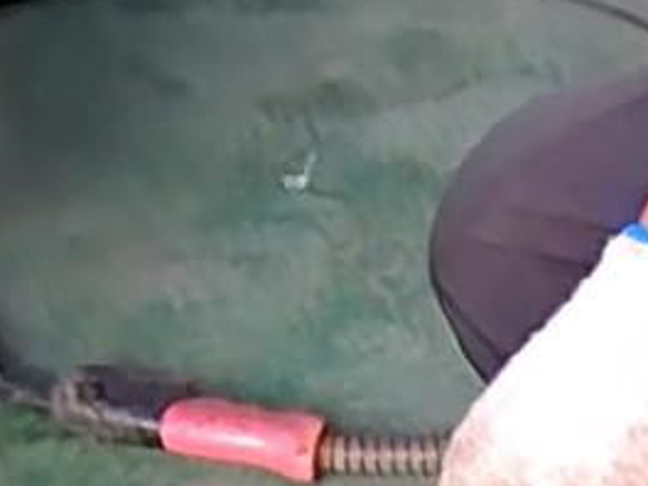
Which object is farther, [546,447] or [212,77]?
[212,77]

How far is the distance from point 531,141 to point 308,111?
651mm

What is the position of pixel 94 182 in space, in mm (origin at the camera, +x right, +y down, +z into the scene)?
(-175, -46, 1073)

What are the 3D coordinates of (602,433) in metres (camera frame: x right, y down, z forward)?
(0.076, 0.052, 0.371)

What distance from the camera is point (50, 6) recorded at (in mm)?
1317

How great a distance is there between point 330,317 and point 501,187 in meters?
0.43

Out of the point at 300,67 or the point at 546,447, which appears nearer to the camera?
the point at 546,447

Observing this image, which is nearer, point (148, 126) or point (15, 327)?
point (15, 327)

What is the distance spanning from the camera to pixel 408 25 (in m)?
1.29

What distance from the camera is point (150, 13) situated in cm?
127.9

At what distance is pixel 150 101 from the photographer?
1.16 meters

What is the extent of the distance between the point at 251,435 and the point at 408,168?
356 mm

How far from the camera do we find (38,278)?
98.7cm

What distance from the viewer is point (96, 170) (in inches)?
42.69

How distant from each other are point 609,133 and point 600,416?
0.15 meters

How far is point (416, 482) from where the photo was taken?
776 mm

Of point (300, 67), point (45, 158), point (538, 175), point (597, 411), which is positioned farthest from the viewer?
point (300, 67)

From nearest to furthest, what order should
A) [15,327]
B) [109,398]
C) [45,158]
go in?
[109,398], [15,327], [45,158]

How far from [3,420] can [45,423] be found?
0.03 metres

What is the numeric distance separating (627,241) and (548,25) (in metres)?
0.91

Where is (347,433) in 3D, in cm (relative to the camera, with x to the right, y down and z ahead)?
(1.4, 11.4, 82.7)

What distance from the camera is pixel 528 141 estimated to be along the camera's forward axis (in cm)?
51.2

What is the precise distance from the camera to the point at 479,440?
0.41 m
